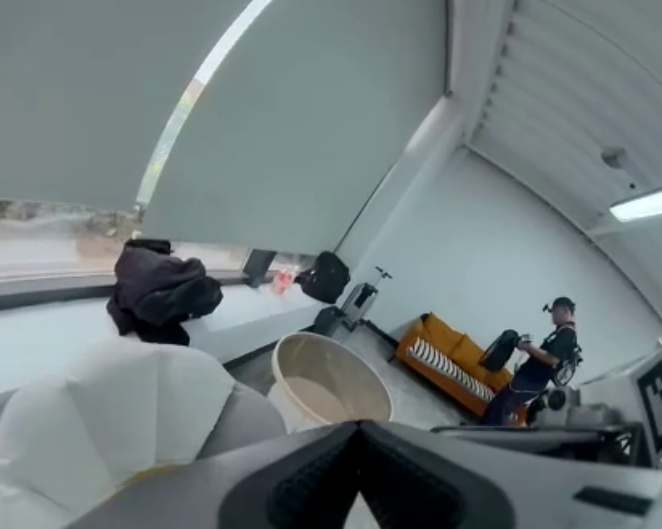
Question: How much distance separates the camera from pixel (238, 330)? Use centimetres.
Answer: That's 108.8 cm.

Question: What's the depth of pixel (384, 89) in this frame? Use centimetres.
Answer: Estimated at 126.0 cm.

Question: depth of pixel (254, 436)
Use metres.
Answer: Somewhere near 0.621 m.

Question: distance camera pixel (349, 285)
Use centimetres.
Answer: It's 241.2 cm away.

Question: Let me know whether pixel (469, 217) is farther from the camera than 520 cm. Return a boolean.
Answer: false

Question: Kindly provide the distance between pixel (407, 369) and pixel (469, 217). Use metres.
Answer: Looks like 1.986 m.

